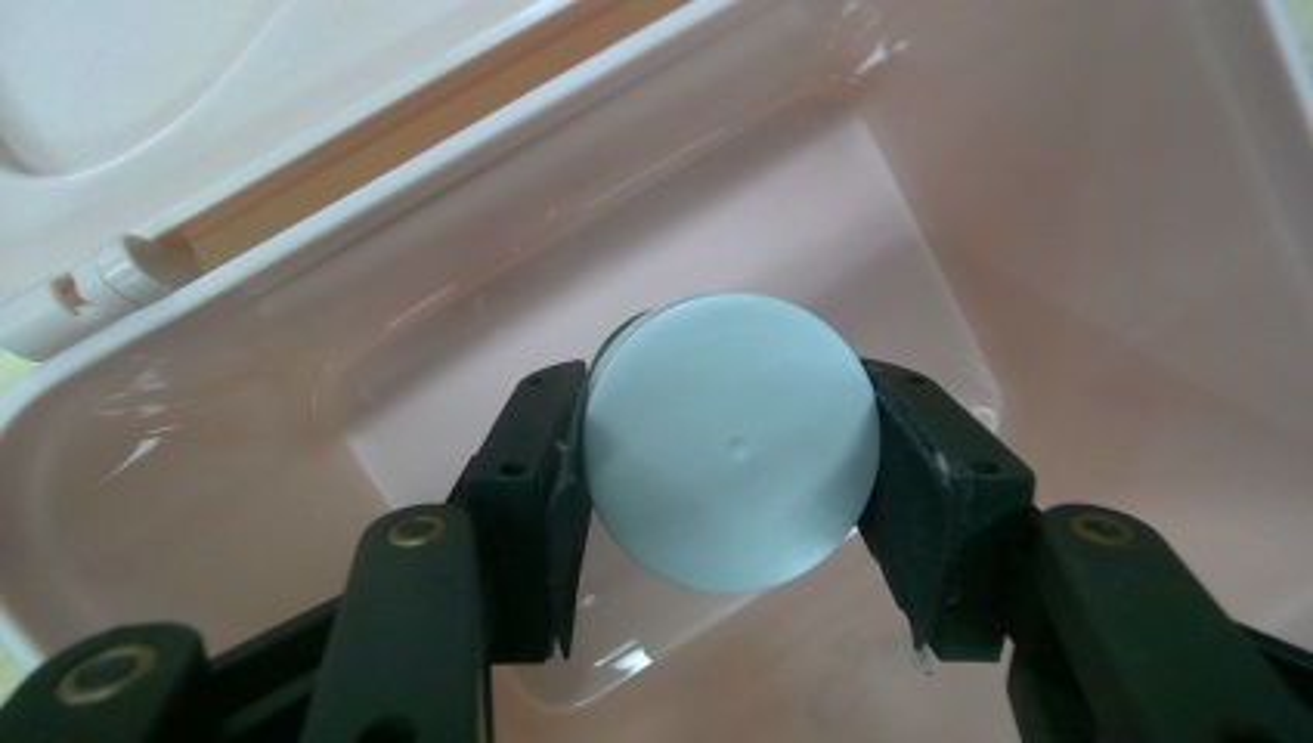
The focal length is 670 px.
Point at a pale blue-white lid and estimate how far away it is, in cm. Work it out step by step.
Location: (729, 441)
Edges: (732, 295), (732, 592)
Size in pixels = 592 - 295 = 297 px
True size ~ 4.0 cm
Depth = focal length * true size / size in pixels = 670 * 4.0 / 297 = 9.0 cm
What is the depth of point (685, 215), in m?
0.224
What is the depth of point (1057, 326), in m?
0.204
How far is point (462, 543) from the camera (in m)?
0.067
